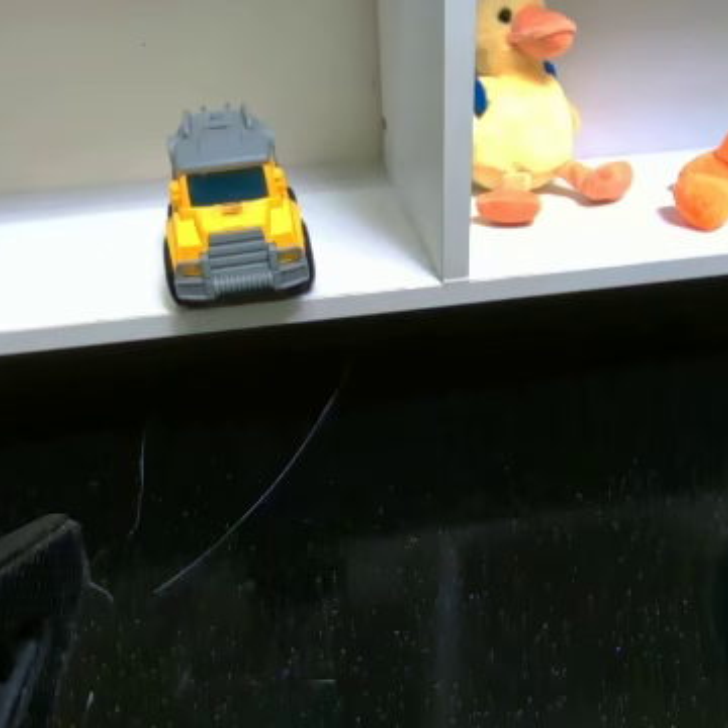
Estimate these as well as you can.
**Find the true width of the yellow toy truck.**
It measures about 5.4 cm.

**Along the viewing direction, how far away is the plush duck at (526, 114)?**
The depth is 34.6 cm.

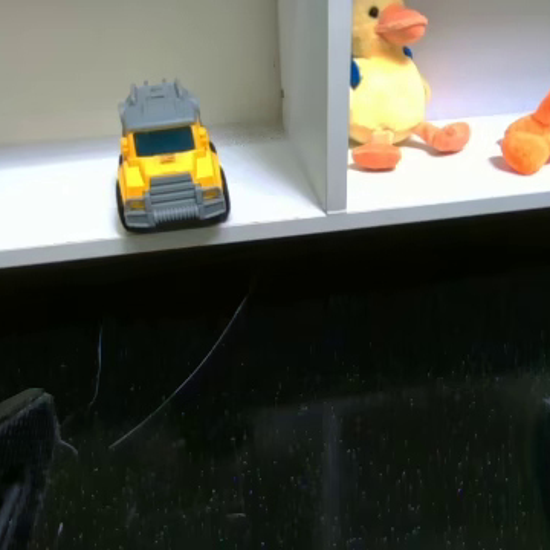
**Along the viewing direction, how far away is the plush duck at (390, 89)?**
The depth is 34.6 cm.

